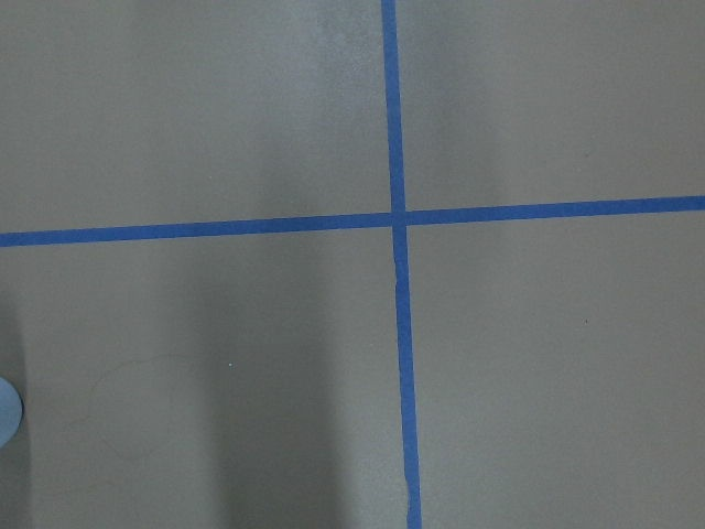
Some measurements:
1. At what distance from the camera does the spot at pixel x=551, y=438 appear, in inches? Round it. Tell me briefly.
Roughly 14 inches from the viewpoint.
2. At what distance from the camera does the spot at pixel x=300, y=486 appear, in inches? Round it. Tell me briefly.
Roughly 14 inches from the viewpoint.
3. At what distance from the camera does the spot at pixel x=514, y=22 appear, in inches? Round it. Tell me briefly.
Roughly 14 inches from the viewpoint.
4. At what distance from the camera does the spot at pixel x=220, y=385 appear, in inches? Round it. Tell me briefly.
Roughly 14 inches from the viewpoint.
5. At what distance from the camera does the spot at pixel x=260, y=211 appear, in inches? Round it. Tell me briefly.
Roughly 15 inches from the viewpoint.
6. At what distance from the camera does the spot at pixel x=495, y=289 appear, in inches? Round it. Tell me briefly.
Roughly 14 inches from the viewpoint.
